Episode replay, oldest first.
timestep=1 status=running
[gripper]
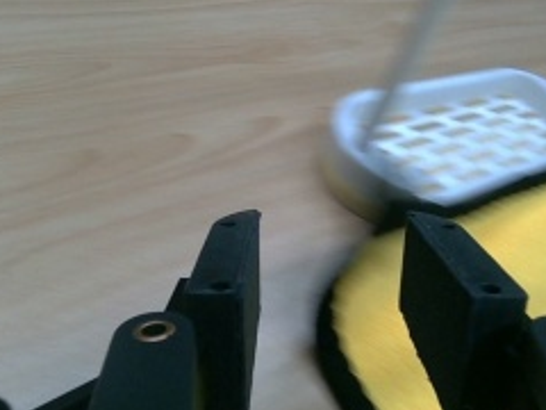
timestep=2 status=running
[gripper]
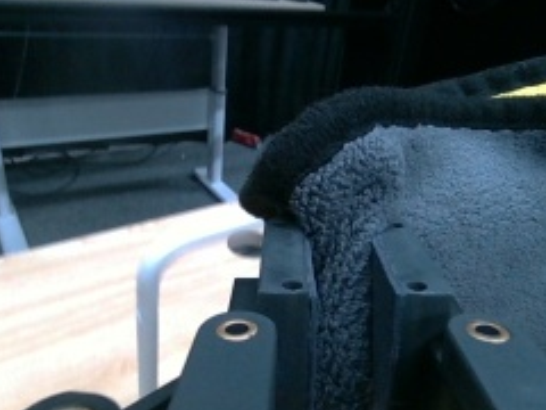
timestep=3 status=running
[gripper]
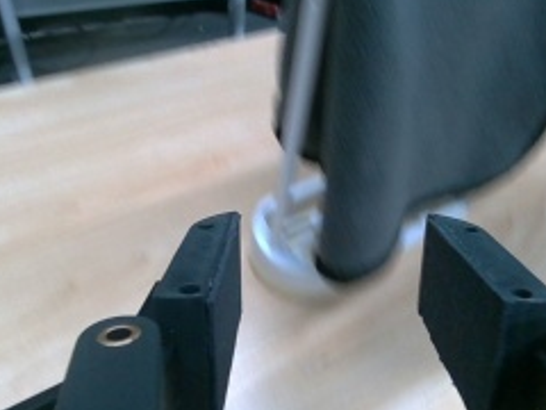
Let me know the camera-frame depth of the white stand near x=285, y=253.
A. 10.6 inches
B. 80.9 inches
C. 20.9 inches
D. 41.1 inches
A
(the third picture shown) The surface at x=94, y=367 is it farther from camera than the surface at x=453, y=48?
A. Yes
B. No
B
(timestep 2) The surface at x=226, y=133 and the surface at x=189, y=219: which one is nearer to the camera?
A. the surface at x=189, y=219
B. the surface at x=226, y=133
A
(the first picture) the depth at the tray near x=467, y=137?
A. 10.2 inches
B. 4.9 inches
A
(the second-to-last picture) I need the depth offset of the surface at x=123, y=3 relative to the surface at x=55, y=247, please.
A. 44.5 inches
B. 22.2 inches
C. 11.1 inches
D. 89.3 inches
B
